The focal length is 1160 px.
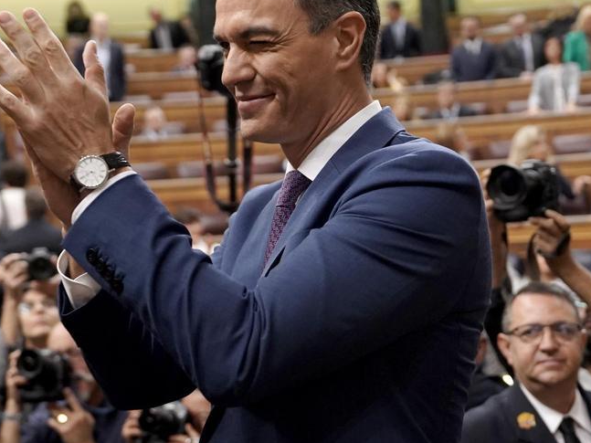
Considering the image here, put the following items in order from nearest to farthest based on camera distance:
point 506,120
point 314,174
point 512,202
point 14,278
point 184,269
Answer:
point 184,269
point 314,174
point 512,202
point 14,278
point 506,120

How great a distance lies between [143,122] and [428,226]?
28.4ft

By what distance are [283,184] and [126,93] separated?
945 cm

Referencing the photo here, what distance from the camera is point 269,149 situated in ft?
28.5

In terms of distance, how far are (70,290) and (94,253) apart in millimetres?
150

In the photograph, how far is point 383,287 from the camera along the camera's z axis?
3.50 feet

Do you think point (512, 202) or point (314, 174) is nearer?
point (314, 174)

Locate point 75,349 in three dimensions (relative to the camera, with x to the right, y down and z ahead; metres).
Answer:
(-0.61, 0.35, 3.20)

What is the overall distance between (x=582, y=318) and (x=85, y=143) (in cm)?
181

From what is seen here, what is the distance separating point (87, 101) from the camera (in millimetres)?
1076

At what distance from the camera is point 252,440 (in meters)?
1.14

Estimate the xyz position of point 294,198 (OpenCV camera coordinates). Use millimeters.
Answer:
(-1, -25, 1263)

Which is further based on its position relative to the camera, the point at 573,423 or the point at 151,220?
the point at 573,423

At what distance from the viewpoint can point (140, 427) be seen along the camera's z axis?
2.72 metres

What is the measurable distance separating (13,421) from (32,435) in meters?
0.08

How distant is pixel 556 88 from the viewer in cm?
901

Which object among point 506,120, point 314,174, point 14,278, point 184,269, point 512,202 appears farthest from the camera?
point 506,120

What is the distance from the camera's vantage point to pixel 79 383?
327cm

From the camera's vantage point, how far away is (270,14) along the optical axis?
1.17 metres

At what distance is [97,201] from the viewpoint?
1.08m

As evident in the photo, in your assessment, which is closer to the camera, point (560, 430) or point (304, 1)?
point (304, 1)

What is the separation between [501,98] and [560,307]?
7357mm

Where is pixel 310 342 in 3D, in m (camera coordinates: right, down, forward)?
(0.01, 0.11, 1.03)
